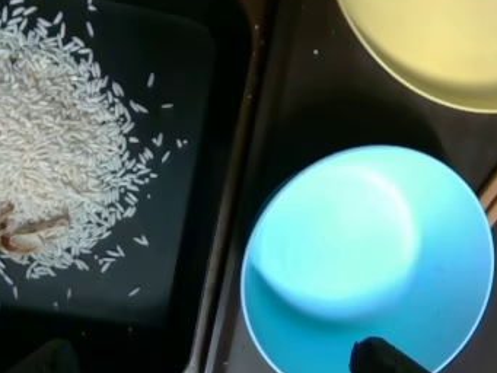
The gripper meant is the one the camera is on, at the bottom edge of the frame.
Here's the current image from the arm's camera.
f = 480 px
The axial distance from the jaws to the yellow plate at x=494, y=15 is 8 inches.
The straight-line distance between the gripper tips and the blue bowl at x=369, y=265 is 7 inches.
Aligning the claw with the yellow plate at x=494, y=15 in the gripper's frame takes 6 inches to the right and 2 inches up.
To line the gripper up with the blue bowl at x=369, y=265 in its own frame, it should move 3 inches to the right and 3 inches down.
